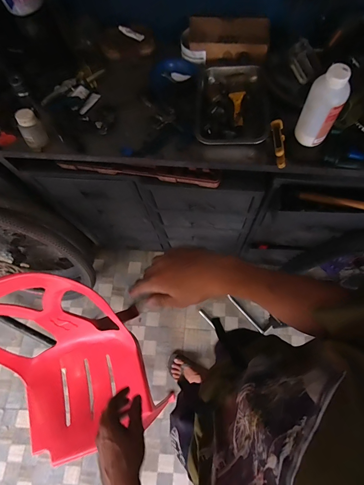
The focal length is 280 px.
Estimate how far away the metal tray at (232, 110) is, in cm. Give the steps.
Edges: (232, 66), (232, 145)
Physical span ≈ 21.0 cm
Span in the image = 145 - 66 = 79 px
Distance = focal length × physical span / span in the image = 280 × 21.0 / 79 = 74.4 cm
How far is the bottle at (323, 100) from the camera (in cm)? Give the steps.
Edges: (346, 64), (300, 144)
Physical span ≈ 19.7 cm
Span in the image = √((346 - 300)² + (144 - 64)²) = 92 px
Distance = focal length × physical span / span in the image = 280 × 19.7 / 92 = 60.0 cm
